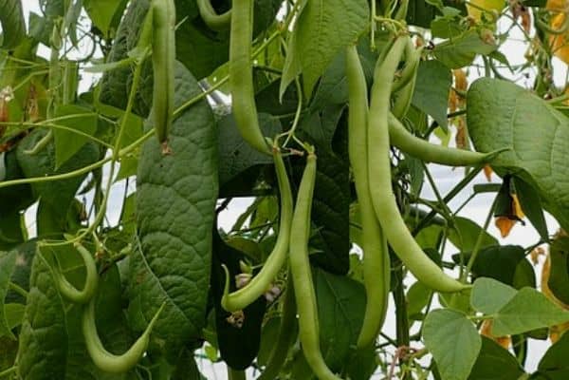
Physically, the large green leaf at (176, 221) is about 154mm in length.
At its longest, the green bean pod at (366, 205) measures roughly 163mm.
